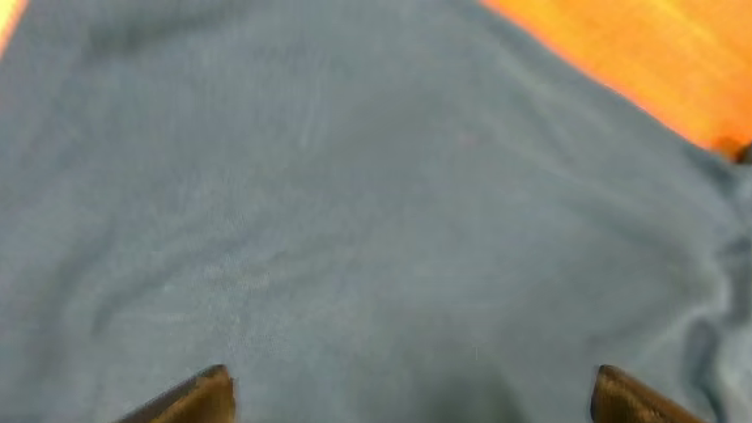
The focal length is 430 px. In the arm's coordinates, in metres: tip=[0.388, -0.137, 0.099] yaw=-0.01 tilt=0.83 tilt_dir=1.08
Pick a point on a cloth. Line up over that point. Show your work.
Cloth: at (335, 201)
Spot straight below the gripper: (304, 367)
Gap right in the picture: about 0.009 m
Gap up in the picture: about 0.079 m
Picture right, in the arm's axes = (cos(yaw), sin(yaw)) = (cos(-0.01), sin(-0.01)) = (1.000, -0.010)
Picture up, in the arm's axes = (-sin(yaw), cos(yaw)) = (0.010, 1.000)
Move = gap right * picture right + gap up * picture up = 0.009 * (1.000, -0.010) + 0.079 * (0.010, 1.000) = (0.010, 0.079) m
Target = tip + move = (0.388, -0.137) + (0.010, 0.079) = (0.398, -0.058) m
Distance to move = sqrt(0.010^2 + 0.079^2) = 0.080 m
Already lined up (within 0.02 m)? 0.080 >= 0.02, so no
